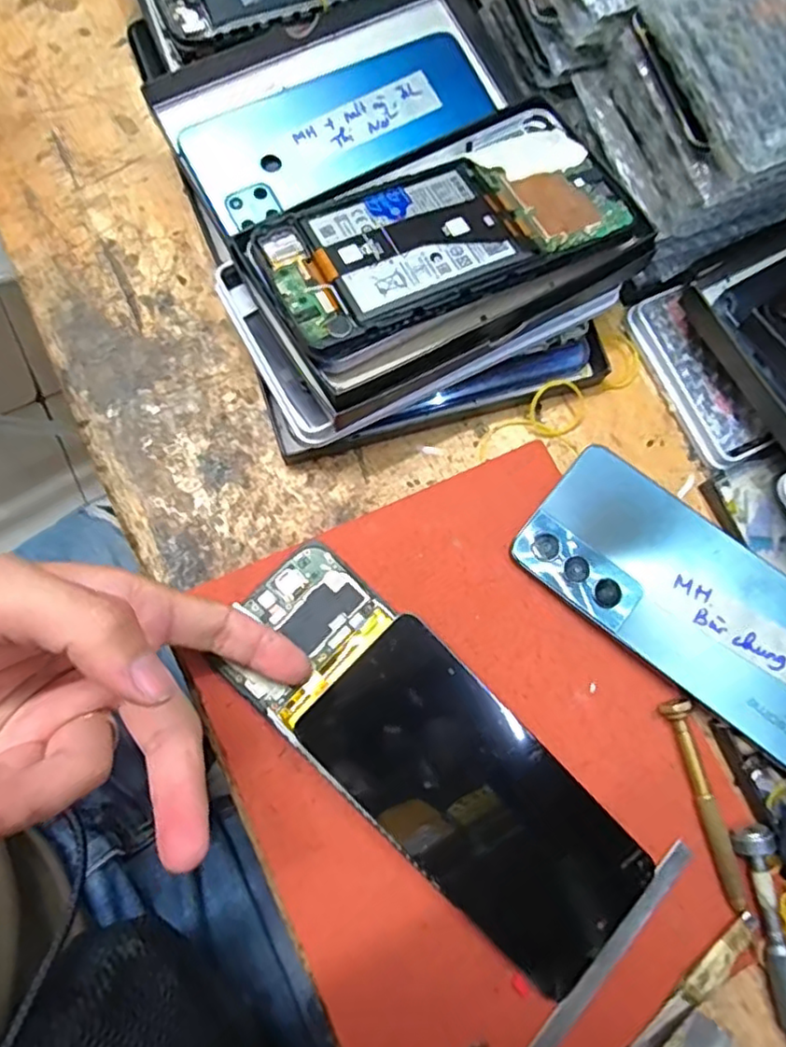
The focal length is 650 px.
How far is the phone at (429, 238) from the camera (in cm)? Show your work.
Edges: (280, 309), (602, 168)
True size across the line of sight: about 15.7 cm
Size in pixels = sqrt((602 - 280)^2 + (309 - 168)^2) = 352 px
Depth = focal length * true size / size in pixels = 650 * 15.7 / 352 = 29.0 cm
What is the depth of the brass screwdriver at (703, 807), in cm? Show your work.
Edges: (672, 701), (748, 910)
True size across the line of sight: about 10.0 cm
Size in pixels = sqrt((748 - 672)^2 + (910 - 701)^2) = 222 px
Depth = focal length * true size / size in pixels = 650 * 10.0 / 222 = 29.3 cm
